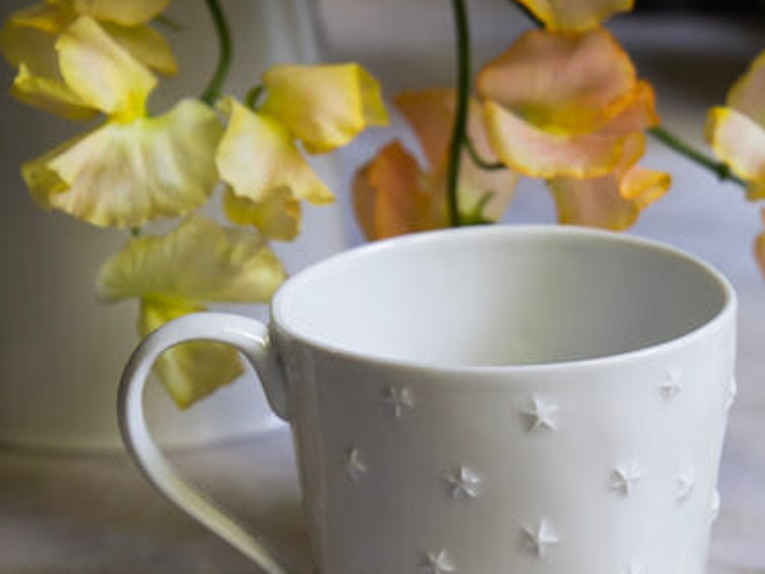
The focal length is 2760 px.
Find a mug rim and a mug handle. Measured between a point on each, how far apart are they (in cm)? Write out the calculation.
Mug rim: at (501, 238), depth ≈ 55.8 cm
Mug handle: at (193, 497), depth ≈ 53.2 cm
Gap across the image ≈ 7.8 cm
Depth gap = 55.8 - 53.2 = 2.6 cm
Distance = √(gap across the image² + depth gap²) = √(7.8² + 2.6²) = 8.2 cm
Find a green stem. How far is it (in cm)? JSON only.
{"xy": [460, 64], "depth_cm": 55.0}
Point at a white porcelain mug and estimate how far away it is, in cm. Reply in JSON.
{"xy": [489, 478], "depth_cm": 49.1}
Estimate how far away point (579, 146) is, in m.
0.550
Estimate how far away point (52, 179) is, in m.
0.530
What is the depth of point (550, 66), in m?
0.548
